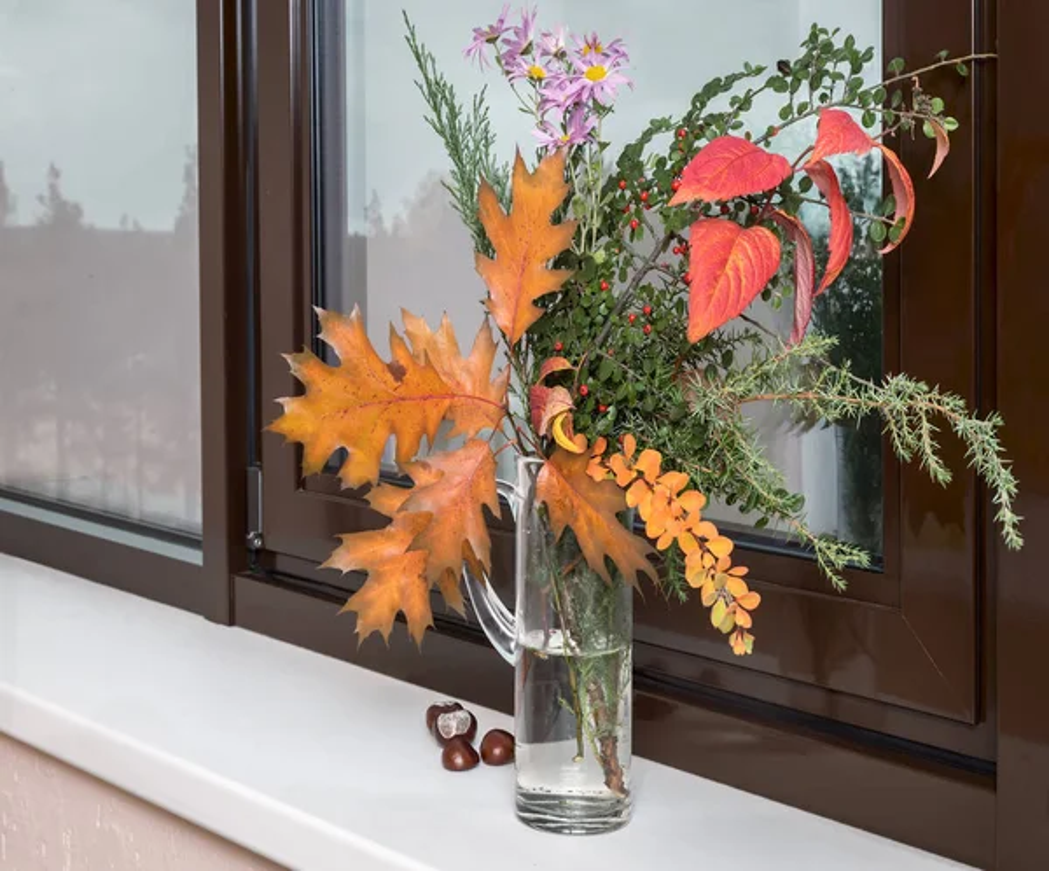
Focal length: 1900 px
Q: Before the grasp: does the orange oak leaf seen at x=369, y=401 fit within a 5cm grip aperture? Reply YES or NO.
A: NO
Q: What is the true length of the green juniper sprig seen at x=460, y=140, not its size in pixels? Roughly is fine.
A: 17cm
